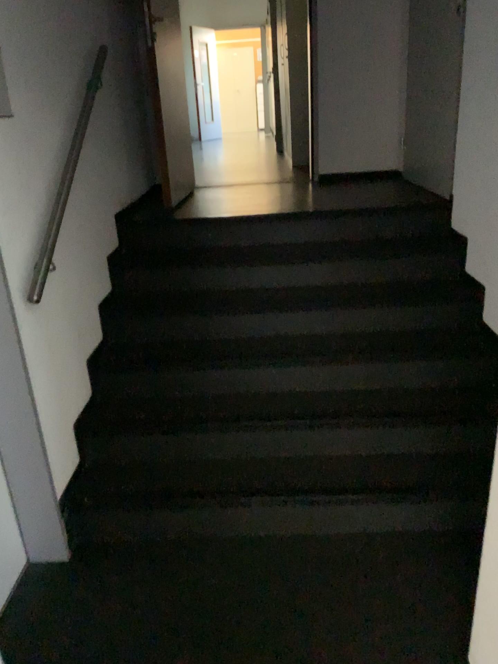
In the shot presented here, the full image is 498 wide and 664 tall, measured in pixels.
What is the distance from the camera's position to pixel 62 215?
2.25 m

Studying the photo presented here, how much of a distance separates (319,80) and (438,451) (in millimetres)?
2801

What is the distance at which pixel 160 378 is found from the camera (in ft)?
8.47

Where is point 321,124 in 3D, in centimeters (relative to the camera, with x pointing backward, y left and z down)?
(-407, -54, -147)

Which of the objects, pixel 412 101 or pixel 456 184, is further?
pixel 412 101

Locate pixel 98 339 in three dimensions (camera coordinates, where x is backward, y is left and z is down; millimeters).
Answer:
(-2725, 732, 74)

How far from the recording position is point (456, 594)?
186 centimetres

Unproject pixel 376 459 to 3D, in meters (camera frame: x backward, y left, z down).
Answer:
(-2.27, -0.52, 0.55)

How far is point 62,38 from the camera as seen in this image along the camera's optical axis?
2332 millimetres

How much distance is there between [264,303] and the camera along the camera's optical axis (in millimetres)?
2805

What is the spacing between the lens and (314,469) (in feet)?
7.36

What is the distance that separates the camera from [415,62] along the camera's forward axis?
11.2 ft

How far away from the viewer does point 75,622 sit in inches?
72.8

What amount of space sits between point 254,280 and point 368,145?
185cm

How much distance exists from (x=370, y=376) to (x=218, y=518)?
3.05 ft

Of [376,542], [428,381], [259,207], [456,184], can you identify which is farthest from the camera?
[259,207]

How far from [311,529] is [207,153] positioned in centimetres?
305

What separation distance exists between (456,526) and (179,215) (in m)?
2.34

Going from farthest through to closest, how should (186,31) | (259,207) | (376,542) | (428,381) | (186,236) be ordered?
1. (186,31)
2. (259,207)
3. (186,236)
4. (428,381)
5. (376,542)

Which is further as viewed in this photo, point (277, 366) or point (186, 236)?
point (186, 236)

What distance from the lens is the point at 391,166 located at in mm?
4148

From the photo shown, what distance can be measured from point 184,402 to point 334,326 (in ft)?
2.65
